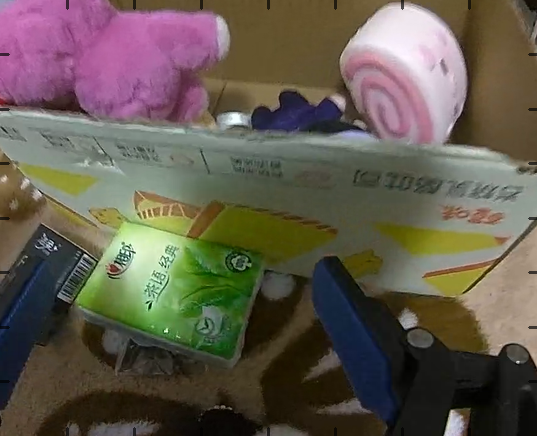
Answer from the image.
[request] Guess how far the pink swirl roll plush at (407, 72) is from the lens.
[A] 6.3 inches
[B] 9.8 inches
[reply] [A]
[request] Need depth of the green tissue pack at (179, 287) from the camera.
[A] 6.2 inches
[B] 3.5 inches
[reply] [A]
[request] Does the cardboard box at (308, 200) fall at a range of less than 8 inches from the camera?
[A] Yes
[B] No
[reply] [A]
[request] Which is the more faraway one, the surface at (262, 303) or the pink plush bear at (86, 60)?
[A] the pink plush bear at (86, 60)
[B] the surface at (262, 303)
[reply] [B]
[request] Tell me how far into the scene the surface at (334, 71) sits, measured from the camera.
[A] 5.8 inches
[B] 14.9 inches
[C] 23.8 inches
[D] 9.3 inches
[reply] [D]
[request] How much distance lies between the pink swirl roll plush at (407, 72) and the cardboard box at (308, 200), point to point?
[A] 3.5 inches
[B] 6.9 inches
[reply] [A]
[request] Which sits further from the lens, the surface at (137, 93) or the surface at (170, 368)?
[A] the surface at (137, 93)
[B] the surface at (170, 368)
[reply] [B]
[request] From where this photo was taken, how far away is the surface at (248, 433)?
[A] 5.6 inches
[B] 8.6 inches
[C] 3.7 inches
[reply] [A]
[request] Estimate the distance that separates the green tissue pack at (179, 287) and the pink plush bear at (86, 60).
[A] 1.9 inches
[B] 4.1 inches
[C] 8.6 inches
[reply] [B]
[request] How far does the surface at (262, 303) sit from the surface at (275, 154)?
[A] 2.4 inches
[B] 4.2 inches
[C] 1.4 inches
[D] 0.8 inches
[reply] [B]
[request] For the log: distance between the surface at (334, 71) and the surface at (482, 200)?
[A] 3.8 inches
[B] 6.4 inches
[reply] [B]
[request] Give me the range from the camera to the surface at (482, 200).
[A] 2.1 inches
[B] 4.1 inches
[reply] [B]
